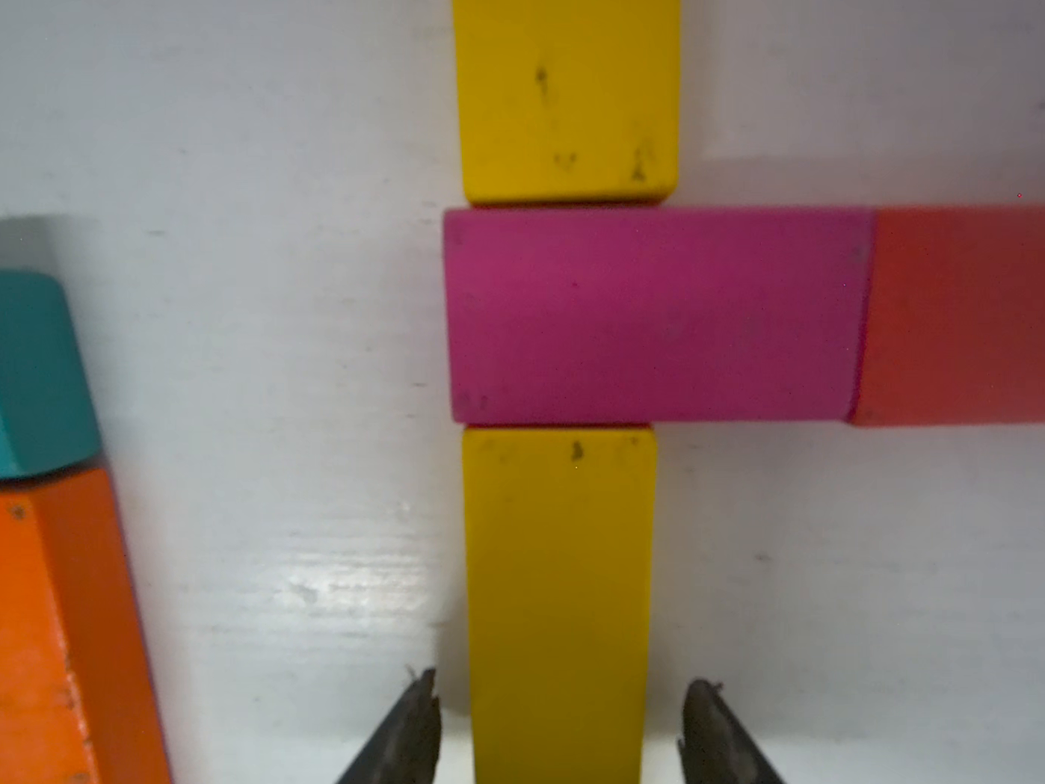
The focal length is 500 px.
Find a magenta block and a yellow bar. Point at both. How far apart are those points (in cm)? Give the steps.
Magenta block: pixel (624, 314), depth: about 7.4 cm
Yellow bar: pixel (555, 488), depth: about 8.0 cm
Offset across the image: about 2.6 cm
Depth offset = 8.0 - 7.4 = 0.6 cm
Straight-line distance = sqrt(offset across the image^2 + depth offset^2) = sqrt(2.6^2 + 0.6^2) = 2.7 cm
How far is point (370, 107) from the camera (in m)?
0.080
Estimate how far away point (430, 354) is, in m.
0.089
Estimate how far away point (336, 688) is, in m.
0.103
